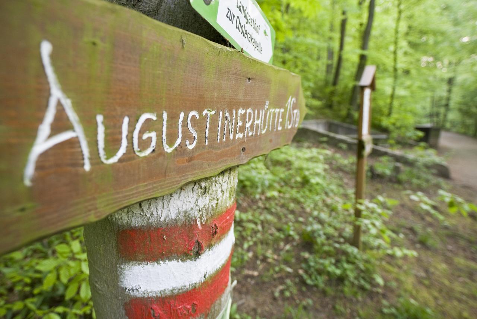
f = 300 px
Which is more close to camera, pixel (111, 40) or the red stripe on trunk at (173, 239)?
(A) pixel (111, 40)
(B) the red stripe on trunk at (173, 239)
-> (A) pixel (111, 40)
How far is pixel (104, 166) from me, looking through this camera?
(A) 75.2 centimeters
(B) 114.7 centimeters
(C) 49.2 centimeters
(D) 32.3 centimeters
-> (D) 32.3 centimeters
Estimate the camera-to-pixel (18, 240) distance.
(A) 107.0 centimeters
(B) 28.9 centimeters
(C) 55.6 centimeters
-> (B) 28.9 centimeters
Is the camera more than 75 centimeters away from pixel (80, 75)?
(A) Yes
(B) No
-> (B) No
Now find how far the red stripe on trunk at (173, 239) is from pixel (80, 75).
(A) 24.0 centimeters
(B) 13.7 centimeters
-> (A) 24.0 centimeters
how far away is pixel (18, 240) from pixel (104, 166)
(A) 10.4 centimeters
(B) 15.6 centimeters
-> (A) 10.4 centimeters
